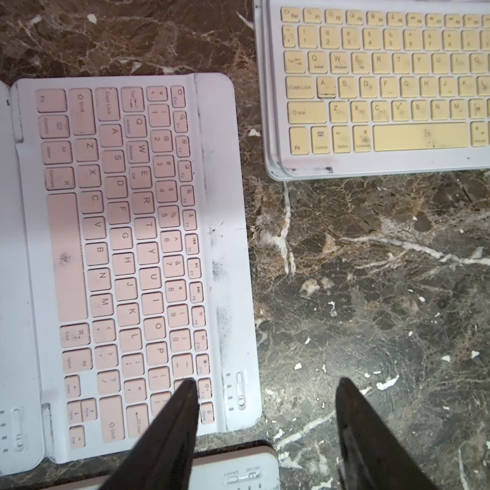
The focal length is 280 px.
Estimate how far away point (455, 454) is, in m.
0.24
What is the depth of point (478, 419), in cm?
24.4
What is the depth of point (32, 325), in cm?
18.6
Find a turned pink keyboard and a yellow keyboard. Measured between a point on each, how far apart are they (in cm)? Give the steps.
Turned pink keyboard: pixel (120, 176), depth ≈ 19.3 cm
Yellow keyboard: pixel (381, 80), depth ≈ 21.2 cm
Gap across the image ≈ 20.5 cm
Depth gap = 21.2 - 19.3 = 1.9 cm
Straight-line distance = sqrt(gap across the image^2 + depth gap^2) = sqrt(20.5^2 + 1.9^2) = 20.6 cm
